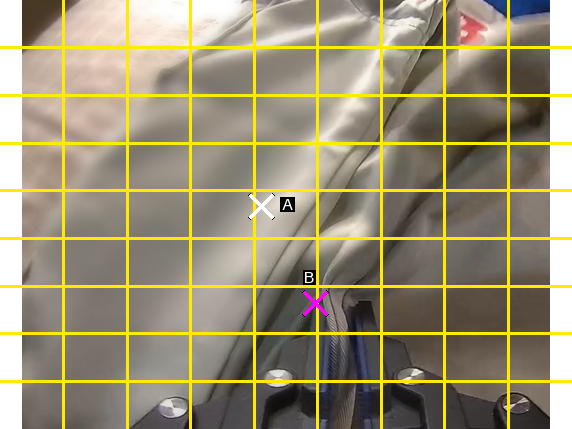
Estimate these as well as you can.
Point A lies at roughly 5.3 inches from the camera.
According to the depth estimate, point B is 4.4 inches from the camera.
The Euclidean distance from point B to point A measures 1.7 inches.
